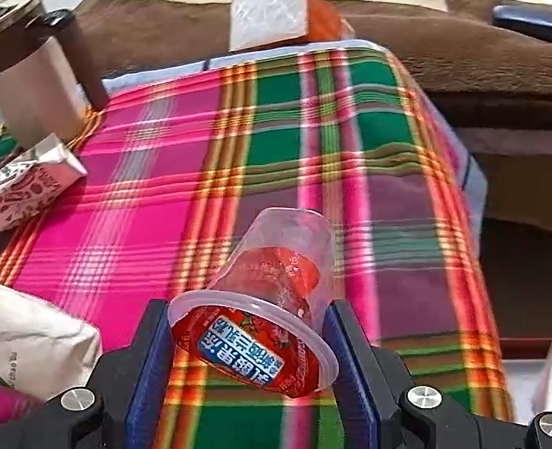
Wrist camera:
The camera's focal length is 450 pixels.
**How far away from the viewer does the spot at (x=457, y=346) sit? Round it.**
Seen from the camera, the spot at (x=457, y=346) lies at a depth of 18 centimetres.

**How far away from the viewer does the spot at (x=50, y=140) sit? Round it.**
Seen from the camera, the spot at (x=50, y=140) lies at a depth of 32 centimetres.

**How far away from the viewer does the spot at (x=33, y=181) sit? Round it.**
Seen from the camera, the spot at (x=33, y=181) lies at a depth of 28 centimetres.

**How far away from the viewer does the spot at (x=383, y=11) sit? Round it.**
Seen from the camera, the spot at (x=383, y=11) lies at a depth of 57 centimetres.

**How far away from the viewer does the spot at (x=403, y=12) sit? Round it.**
Seen from the camera, the spot at (x=403, y=12) lies at a depth of 56 centimetres.

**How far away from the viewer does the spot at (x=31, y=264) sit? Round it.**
Seen from the camera, the spot at (x=31, y=264) lies at a depth of 26 centimetres.

